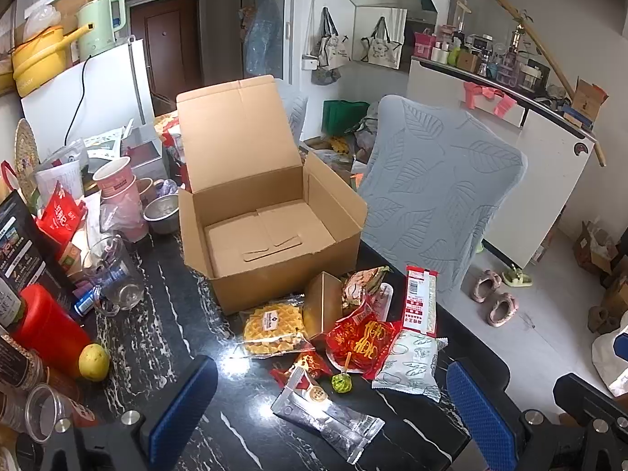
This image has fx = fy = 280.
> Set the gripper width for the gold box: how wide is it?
Approx. 5.5 cm.
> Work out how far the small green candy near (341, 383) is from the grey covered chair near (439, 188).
Approx. 57.6 cm.
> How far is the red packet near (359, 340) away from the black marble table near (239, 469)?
Approx. 23.0 cm.
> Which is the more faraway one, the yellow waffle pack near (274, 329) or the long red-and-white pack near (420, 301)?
The long red-and-white pack.
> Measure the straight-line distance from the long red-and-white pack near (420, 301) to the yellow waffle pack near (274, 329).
Approx. 23.5 cm.
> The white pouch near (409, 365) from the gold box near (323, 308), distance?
Approx. 13.4 cm.
